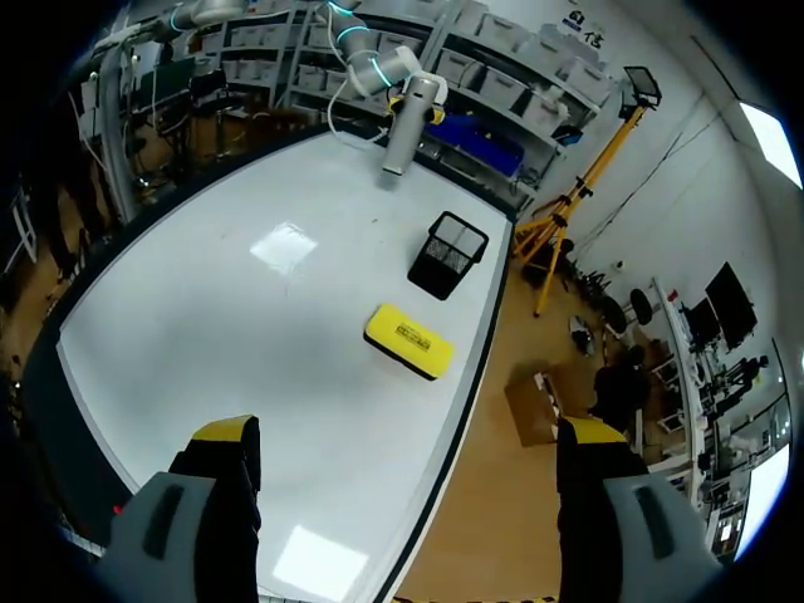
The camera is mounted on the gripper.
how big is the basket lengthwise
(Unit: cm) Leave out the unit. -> 12.0
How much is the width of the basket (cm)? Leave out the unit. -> 6.7
